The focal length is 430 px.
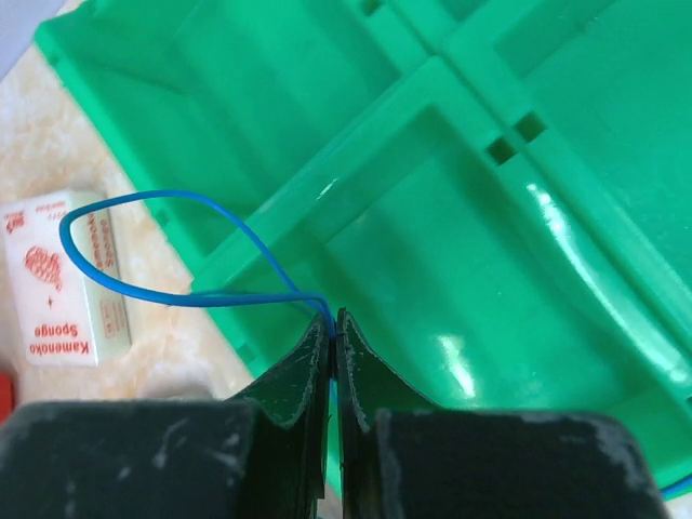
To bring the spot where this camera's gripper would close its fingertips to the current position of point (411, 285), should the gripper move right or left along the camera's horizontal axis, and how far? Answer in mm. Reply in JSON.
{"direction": "right", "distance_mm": 37}

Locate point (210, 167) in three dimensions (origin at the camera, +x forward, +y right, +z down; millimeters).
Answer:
(220, -71, -50)

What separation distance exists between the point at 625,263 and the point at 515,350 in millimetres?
96

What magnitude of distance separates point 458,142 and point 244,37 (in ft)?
0.541

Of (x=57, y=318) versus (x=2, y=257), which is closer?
(x=57, y=318)

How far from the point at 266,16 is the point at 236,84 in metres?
0.040

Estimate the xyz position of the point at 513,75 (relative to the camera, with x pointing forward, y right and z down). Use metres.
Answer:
(0.119, 0.047, -0.053)

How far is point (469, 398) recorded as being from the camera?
21.1 cm

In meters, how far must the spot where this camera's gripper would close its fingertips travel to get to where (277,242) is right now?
0.035

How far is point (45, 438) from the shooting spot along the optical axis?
0.105 feet

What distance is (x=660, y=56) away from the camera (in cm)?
17.0

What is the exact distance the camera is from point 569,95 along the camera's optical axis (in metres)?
0.181

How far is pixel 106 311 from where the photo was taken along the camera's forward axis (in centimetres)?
27.0

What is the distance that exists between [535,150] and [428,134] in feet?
0.135

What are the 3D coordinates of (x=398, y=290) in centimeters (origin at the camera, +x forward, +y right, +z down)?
(21.7, 2.7, 1.4)

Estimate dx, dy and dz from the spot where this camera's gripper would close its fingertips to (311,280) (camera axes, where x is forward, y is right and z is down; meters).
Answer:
(0.077, -0.014, -0.011)

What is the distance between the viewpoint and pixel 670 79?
17.0 cm

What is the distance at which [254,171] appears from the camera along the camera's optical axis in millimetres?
240

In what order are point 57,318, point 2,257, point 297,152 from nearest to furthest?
1. point 297,152
2. point 57,318
3. point 2,257

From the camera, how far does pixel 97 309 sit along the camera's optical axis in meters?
0.265

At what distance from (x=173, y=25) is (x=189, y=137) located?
7.7 centimetres

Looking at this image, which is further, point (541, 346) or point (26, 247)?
point (26, 247)

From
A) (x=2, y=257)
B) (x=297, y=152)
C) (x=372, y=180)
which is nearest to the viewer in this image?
(x=372, y=180)

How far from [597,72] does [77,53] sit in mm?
227

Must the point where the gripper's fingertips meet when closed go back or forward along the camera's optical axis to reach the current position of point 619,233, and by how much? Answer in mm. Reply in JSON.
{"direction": "back", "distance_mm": 34}

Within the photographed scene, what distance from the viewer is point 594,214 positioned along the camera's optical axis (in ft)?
0.380

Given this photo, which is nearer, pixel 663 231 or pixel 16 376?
pixel 663 231
